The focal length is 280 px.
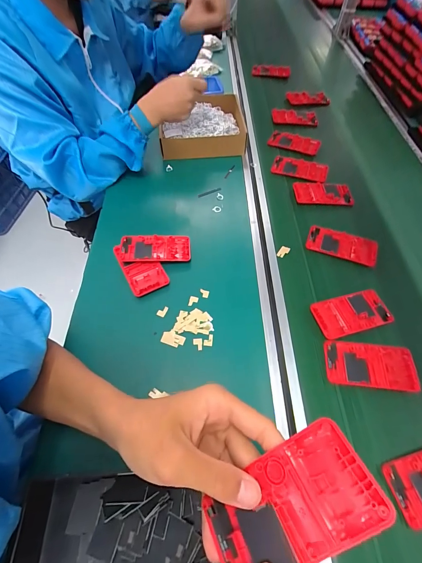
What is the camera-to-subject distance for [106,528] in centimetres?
28.7

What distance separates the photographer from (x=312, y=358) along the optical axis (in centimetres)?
41.0

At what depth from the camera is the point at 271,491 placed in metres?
0.19

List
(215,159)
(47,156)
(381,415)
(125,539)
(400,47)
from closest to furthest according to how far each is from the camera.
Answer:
1. (125,539)
2. (381,415)
3. (47,156)
4. (215,159)
5. (400,47)

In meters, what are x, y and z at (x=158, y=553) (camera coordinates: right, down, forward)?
(-0.050, 0.260, 0.267)

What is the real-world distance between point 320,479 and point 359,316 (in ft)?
1.02

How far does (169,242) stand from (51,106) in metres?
0.37

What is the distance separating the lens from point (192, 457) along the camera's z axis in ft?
0.63

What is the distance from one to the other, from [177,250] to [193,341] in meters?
0.17

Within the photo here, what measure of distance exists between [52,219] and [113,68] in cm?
46.1

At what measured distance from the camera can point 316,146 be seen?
690mm

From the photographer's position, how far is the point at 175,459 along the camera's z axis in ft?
0.62

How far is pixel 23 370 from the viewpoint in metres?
0.26

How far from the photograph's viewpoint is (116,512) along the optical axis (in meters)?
0.29

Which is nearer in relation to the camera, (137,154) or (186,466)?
(186,466)

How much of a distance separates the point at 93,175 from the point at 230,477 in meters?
0.60

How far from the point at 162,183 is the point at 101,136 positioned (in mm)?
147

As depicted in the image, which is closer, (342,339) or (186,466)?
(186,466)

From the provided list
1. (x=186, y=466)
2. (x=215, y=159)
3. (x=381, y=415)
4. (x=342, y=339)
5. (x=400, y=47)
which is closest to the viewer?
(x=186, y=466)

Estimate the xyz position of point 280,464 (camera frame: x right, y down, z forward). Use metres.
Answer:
(0.049, 0.128, 0.196)

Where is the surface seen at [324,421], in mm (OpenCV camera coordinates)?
(79, 97, 193)

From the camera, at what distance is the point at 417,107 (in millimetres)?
778
